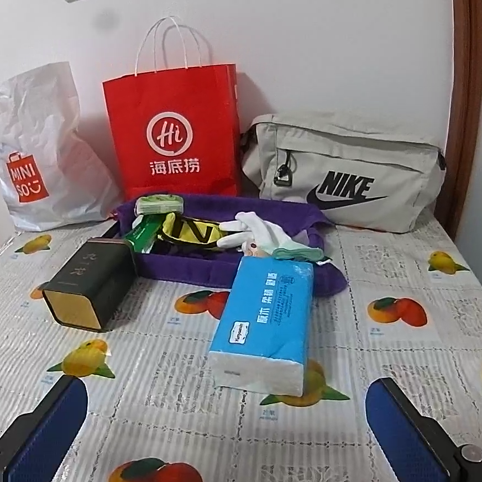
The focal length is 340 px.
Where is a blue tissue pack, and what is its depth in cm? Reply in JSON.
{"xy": [258, 346], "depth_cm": 29.9}
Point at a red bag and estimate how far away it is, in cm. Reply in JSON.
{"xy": [172, 119], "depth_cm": 54.6}
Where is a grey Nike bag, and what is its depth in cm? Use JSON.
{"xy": [368, 177], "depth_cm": 51.8}
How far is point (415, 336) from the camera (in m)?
0.362
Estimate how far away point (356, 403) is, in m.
0.301
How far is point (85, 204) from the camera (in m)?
0.605
